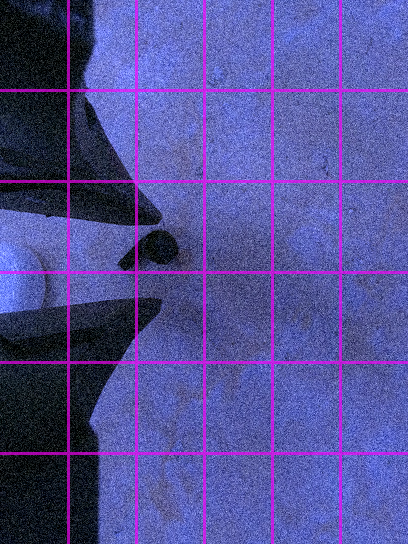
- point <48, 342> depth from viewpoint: 6.8 centimetres
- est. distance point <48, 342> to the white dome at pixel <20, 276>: 12.4 centimetres
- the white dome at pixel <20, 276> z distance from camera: 17.4 centimetres
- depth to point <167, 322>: 15.6 centimetres
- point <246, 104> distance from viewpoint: 14.4 centimetres
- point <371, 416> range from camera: 12.2 centimetres
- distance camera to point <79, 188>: 7.8 centimetres
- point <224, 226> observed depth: 14.6 centimetres
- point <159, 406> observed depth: 15.7 centimetres
